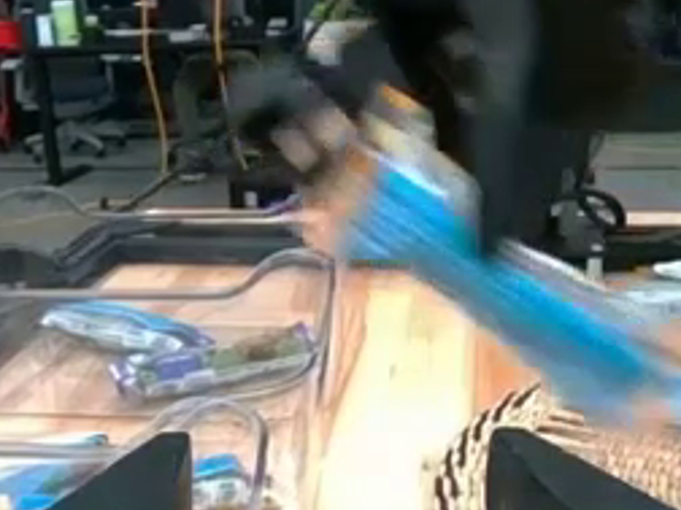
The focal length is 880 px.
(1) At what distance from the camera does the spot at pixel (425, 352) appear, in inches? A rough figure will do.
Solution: 23 inches
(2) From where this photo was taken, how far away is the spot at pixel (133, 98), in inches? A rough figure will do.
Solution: 186 inches
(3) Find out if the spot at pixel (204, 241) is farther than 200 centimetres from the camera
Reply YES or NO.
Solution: NO
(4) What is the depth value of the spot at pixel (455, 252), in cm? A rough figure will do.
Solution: 22 centimetres
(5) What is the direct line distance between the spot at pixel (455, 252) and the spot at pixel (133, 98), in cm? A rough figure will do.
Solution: 472 centimetres
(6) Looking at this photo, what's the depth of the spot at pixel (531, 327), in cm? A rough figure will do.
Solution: 22 centimetres
